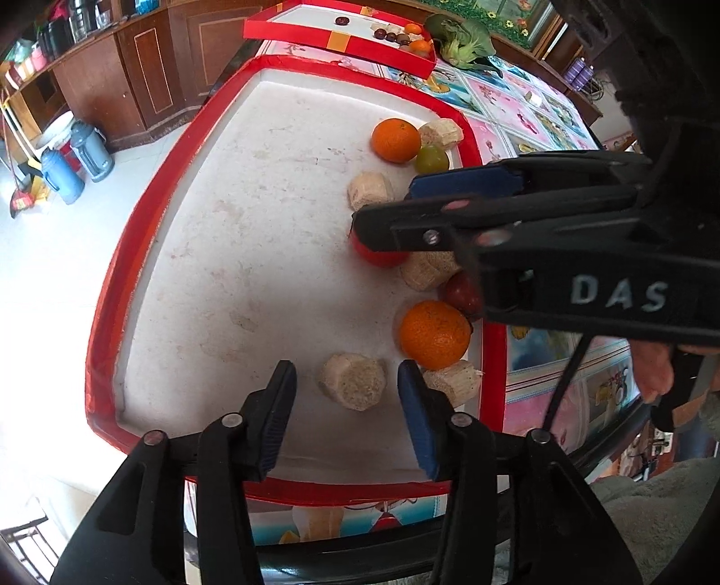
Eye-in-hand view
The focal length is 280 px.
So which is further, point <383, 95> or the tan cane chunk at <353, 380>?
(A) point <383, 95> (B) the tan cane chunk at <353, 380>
A
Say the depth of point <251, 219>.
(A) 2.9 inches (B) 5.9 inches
B
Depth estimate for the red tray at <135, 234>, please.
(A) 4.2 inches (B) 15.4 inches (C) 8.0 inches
A
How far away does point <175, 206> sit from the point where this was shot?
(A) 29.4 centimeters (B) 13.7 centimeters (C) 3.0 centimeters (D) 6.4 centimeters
B
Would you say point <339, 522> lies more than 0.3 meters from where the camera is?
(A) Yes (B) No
B
